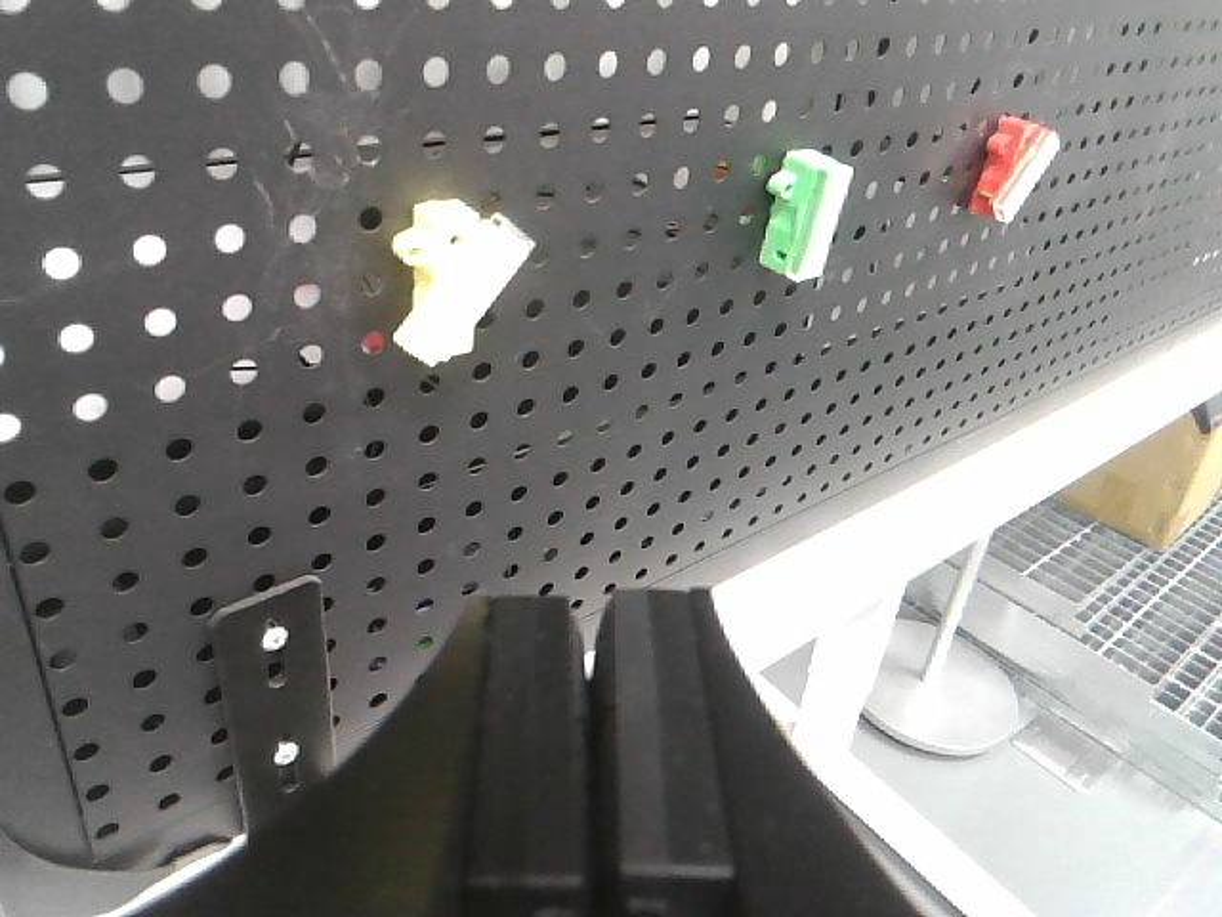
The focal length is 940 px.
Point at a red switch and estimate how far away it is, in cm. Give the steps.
Location: (1024, 148)
Opposite edges: (988, 157), (1035, 182)
Apparent span = √((1035 − 988)² + (182 − 157)²) = 53 px
Physical span ≈ 2.0 cm
Distance from the camera = focal length × physical span ÷ apparent span = 940 × 2.0 ÷ 53 = 35.5 cm
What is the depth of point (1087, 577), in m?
1.52
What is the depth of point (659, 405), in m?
0.31
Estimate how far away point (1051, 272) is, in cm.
46.1
